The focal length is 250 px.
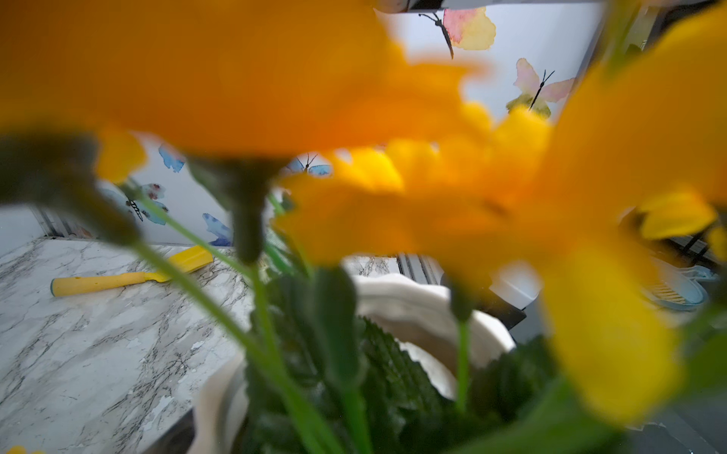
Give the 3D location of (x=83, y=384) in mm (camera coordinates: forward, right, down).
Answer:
(282, -314, 159)

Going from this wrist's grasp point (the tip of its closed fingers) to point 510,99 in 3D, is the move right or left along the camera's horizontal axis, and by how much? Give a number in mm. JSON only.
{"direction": "right", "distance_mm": 267}

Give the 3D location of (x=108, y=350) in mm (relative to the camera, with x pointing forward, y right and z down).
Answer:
(316, -321, 139)

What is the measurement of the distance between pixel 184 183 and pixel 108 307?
0.249 m

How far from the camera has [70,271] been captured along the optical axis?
0.409 metres

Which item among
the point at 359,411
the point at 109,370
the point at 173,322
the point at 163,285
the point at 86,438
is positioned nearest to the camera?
the point at 359,411

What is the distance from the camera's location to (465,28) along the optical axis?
1.409 ft

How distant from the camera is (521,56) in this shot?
1.451 feet

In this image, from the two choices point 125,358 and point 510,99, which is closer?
point 125,358

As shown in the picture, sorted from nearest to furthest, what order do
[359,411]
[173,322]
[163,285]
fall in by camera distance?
[359,411], [173,322], [163,285]

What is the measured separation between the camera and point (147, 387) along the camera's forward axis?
289 mm

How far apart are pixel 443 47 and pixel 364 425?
0.530 meters

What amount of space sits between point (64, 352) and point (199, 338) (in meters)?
0.143

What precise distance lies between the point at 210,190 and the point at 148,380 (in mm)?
353

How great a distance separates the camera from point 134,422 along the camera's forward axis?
0.261 m

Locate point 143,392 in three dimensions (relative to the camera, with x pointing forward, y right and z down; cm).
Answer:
(28.4, -24.9, 16.9)

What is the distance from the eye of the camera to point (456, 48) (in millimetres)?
443

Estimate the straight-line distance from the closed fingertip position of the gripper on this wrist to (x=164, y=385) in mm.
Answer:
327

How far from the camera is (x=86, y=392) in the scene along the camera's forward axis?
277 millimetres

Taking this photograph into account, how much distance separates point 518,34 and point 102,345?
74.5cm

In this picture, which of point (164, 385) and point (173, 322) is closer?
point (164, 385)

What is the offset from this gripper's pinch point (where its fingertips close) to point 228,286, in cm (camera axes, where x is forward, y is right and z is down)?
(33.2, -23.1, 3.6)

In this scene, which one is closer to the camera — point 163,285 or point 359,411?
point 359,411

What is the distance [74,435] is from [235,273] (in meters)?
0.241

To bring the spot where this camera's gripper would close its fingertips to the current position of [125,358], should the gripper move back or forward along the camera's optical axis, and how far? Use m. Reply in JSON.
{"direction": "forward", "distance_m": 0.217}

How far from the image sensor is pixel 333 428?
8.5cm

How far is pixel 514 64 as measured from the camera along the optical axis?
0.448m
